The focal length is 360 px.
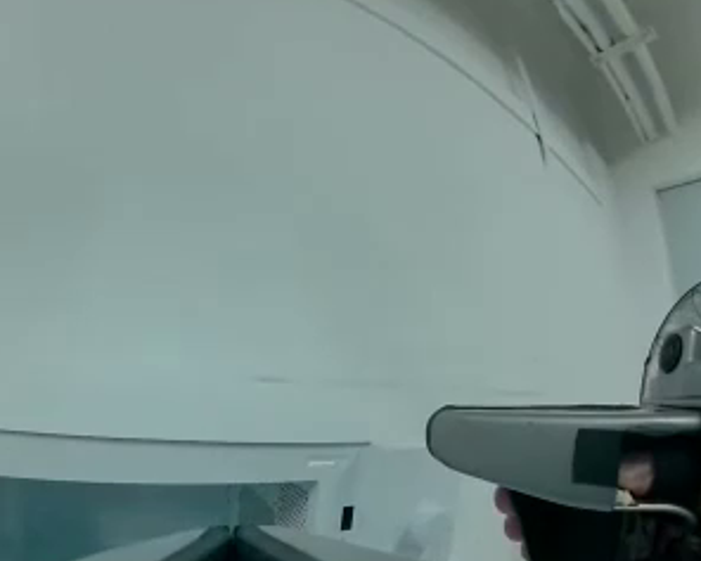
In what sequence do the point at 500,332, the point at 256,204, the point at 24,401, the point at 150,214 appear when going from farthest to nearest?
the point at 500,332 → the point at 256,204 → the point at 150,214 → the point at 24,401

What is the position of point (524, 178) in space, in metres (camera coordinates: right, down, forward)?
(0.676, -0.398, 1.441)

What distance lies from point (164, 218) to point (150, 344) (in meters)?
0.204

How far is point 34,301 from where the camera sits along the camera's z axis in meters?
0.363

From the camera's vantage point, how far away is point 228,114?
0.643m

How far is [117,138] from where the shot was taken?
496 millimetres

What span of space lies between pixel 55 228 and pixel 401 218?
2.320ft

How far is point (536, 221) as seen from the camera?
1416 millimetres

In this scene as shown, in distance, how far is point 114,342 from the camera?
1.395 ft

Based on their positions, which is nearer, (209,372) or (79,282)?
(79,282)

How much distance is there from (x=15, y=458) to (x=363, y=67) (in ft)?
3.559

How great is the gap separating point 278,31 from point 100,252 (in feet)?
2.222

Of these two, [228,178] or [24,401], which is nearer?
[24,401]

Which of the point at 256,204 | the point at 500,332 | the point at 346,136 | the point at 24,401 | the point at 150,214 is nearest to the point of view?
the point at 24,401

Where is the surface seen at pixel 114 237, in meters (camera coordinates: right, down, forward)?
(-0.339, -0.079, 0.459)

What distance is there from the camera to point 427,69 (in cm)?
117.4

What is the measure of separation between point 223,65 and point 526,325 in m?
1.111

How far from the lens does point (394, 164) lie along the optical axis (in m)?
0.909

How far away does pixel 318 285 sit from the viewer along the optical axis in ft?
2.228

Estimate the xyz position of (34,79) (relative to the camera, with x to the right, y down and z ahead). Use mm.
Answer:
(-477, -376, 424)

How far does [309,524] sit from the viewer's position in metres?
0.254

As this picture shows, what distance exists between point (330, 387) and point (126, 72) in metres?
0.686

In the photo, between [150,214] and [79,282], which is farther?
[150,214]
